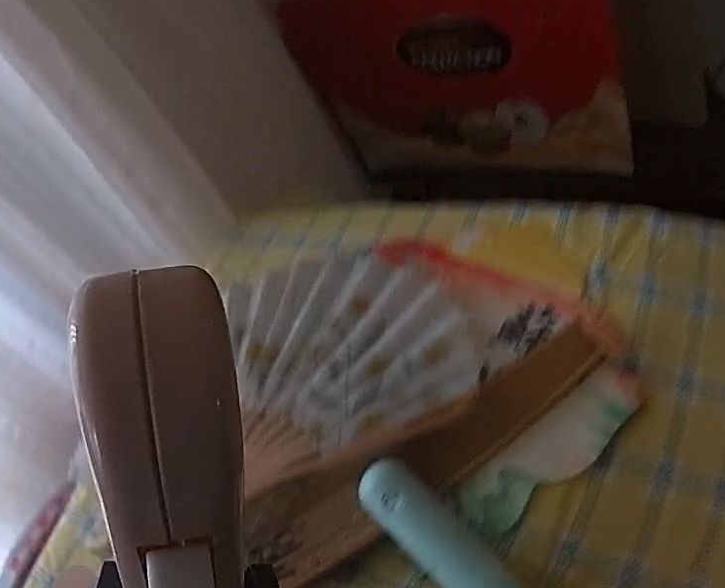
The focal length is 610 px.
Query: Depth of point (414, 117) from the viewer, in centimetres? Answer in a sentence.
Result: Point (414, 117) lies at roughly 65.6 centimetres from the camera.
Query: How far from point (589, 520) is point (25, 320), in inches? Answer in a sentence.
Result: Point (25, 320) and point (589, 520) are 17.8 inches apart.
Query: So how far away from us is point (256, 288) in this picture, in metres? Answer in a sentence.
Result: Looking through the camera, point (256, 288) is about 0.405 metres away.
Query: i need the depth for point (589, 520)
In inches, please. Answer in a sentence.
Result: Point (589, 520) lies at roughly 9.3 inches from the camera.
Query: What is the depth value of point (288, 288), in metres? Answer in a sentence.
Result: The depth of point (288, 288) is 0.381 metres.
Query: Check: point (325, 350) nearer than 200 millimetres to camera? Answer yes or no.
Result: no
